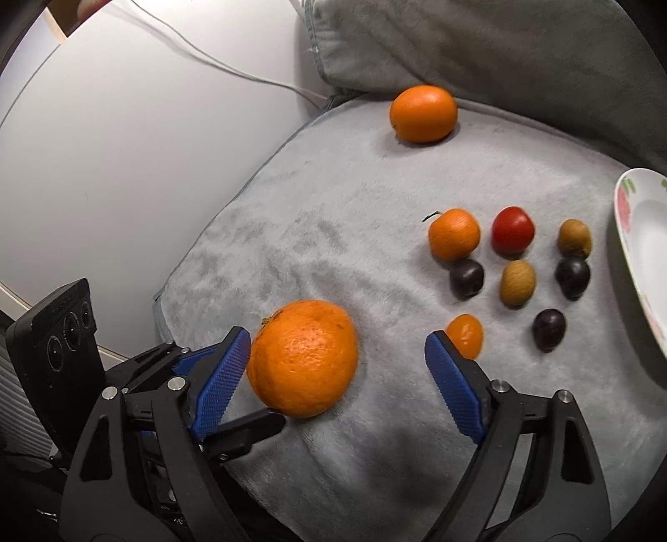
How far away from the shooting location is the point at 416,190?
21.4cm

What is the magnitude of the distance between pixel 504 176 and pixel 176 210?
1.284ft

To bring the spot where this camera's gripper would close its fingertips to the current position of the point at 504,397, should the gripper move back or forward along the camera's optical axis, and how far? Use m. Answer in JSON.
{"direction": "back", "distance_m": 0.070}

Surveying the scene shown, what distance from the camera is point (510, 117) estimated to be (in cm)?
21.3

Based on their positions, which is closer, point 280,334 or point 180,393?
point 180,393

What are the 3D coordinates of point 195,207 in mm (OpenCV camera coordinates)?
(-199, -79, 323)

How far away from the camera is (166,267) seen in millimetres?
323

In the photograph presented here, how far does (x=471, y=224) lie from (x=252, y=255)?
20.4 centimetres

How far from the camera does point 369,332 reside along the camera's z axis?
0.164 m

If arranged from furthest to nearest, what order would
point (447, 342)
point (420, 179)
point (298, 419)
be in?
1. point (420, 179)
2. point (298, 419)
3. point (447, 342)

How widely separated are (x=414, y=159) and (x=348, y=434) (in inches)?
9.65

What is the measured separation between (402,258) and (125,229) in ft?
1.129

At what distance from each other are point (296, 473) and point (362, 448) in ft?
0.165

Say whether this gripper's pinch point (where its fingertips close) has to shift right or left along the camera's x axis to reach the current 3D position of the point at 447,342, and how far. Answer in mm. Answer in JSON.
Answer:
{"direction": "right", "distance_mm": 45}

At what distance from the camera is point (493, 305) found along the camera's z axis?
140mm

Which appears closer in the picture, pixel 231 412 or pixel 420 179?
pixel 231 412

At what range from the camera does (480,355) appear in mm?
128

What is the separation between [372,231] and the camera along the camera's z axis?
0.211 meters

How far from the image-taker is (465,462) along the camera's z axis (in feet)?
0.315

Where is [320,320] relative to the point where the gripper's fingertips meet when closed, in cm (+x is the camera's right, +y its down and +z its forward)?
(-0.9, -0.6, 0.4)

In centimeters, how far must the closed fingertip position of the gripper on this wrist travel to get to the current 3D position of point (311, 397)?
3.6

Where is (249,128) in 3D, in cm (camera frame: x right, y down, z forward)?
(-12.6, -19.9, 32.9)

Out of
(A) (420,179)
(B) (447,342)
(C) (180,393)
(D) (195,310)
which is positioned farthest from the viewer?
(D) (195,310)

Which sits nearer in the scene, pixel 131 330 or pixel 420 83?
pixel 420 83

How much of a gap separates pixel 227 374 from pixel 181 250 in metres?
0.312

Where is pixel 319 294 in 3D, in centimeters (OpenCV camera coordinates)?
(-1.2, 2.4, 19.6)

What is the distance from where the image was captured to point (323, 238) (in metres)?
0.226
